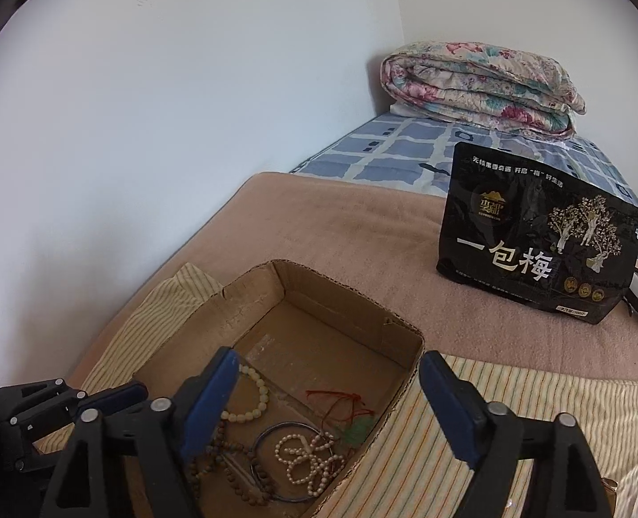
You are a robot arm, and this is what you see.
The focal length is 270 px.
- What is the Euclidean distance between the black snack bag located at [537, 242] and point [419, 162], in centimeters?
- about 38.5 centimeters
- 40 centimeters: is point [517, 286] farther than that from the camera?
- nope
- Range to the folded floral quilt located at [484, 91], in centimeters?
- about 66.3 centimeters
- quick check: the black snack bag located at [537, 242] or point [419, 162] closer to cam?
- the black snack bag located at [537, 242]
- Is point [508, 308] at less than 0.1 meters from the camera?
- nope
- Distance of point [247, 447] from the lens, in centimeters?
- about 18.0 centimeters
